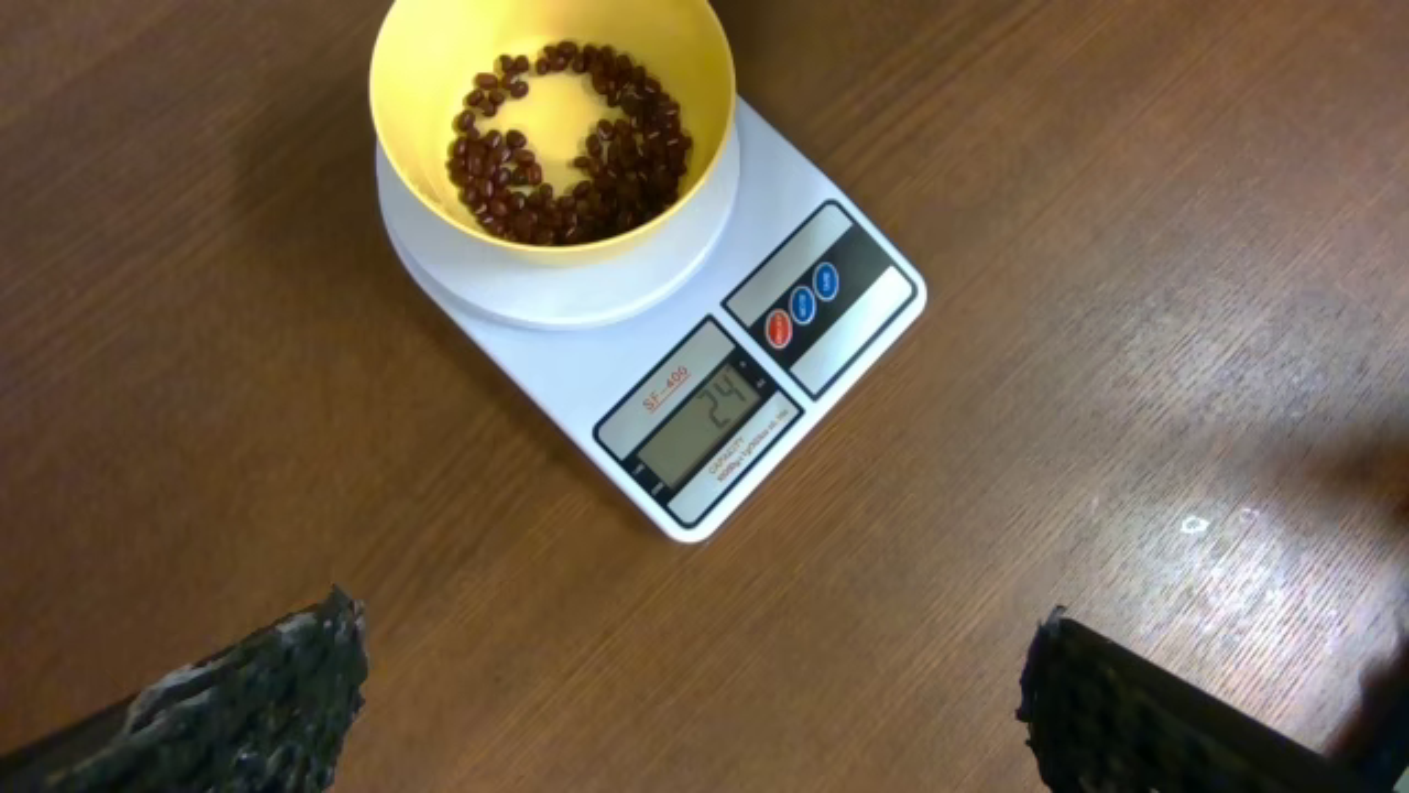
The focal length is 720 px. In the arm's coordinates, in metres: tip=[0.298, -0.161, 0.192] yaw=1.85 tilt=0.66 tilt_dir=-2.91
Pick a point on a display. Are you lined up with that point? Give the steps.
Display: pixel (721, 404)
Spot straight below the gripper: (683, 577)
Gap right in the image: about 0.014 m
Gap up in the image: about 0.069 m
Image right, in the arm's axes = (cos(yaw), sin(yaw)) = (cos(1.85), sin(1.85)) = (-0.276, 0.961)
Image up, in the arm's axes = (-sin(yaw), cos(yaw)) = (-0.961, -0.276)
Move = gap right * image right + gap up * image up = 0.014 * (-0.276, 0.961) + 0.069 * (-0.961, -0.276) = (-0.070, -0.006) m
Target = tip + move = (0.298, -0.161) + (-0.070, -0.006) = (0.228, -0.167) m
Length of the move = sqrt((-0.070)^2 + (-0.006)^2) = 0.070 m
Lined up (within 0.02 m)? 0.070 >= 0.02, so no
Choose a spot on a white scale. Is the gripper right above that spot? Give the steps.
White scale: pixel (687, 349)
Spot straight below the gripper: (683, 577)
Gap right in the image: about 0.001 m
Gap up in the image: about 0.090 m
Image right, in the arm's axes = (cos(yaw), sin(yaw)) = (cos(1.85), sin(1.85)) = (-0.276, 0.961)
Image up, in the arm's axes = (-sin(yaw), cos(yaw)) = (-0.961, -0.276)
Move = gap right * image right + gap up * image up = 0.001 * (-0.276, 0.961) + 0.090 * (-0.961, -0.276) = (-0.087, -0.024) m
Target = tip + move = (0.298, -0.161) + (-0.087, -0.024) = (0.211, -0.185) m
Length of the move = sqrt((-0.087)^2 + (-0.024)^2) = 0.090 m
Lined up (within 0.02 m)? 0.090 >= 0.02, so no
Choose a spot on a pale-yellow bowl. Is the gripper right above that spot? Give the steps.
Pale-yellow bowl: pixel (448, 36)
Spot straight below the gripper: (683, 577)
Gap right in the image: about -0.087 m
Gap up in the image: about 0.190 m
Image right, in the arm's axes = (cos(yaw), sin(yaw)) = (cos(1.85), sin(1.85)) = (-0.276, 0.961)
Image up, in the arm's axes = (-sin(yaw), cos(yaw)) = (-0.961, -0.276)
Move = gap right * image right + gap up * image up = -0.087 * (-0.276, 0.961) + 0.190 * (-0.961, -0.276) = (-0.159, -0.136) m
Target = tip + move = (0.298, -0.161) + (-0.159, -0.136) = (0.139, -0.297) m
Length of the move = sqrt((-0.159)^2 + (-0.136)^2) = 0.209 m
Lined up (within 0.02 m)? 0.209 >= 0.02, so no
